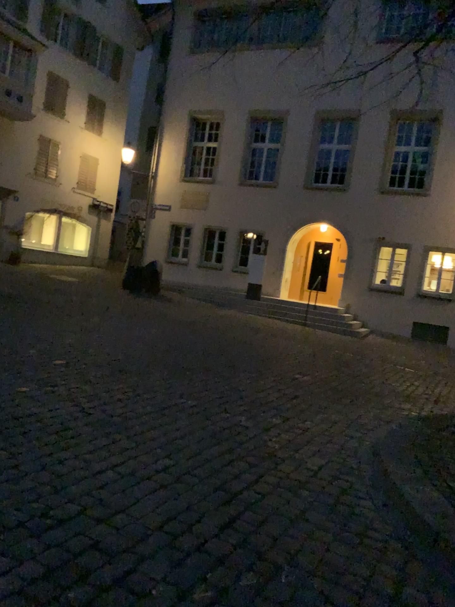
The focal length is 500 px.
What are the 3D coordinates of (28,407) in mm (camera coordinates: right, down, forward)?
(-1507, 843, 3828)

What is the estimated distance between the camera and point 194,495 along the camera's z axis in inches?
113

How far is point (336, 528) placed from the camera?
2.74m

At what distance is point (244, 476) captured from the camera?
3266 mm

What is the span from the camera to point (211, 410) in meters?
4.63

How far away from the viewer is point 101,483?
283cm

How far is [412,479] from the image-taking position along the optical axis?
3.44 meters

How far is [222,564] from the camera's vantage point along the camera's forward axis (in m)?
2.27

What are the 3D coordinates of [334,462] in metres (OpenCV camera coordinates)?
(0.80, 1.23, 3.75)

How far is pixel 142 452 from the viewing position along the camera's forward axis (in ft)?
11.0

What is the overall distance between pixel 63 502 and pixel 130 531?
0.41 m

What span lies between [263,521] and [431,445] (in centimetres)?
199

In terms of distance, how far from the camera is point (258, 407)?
498 centimetres

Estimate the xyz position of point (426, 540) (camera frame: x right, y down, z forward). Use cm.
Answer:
(106, 130, 268)
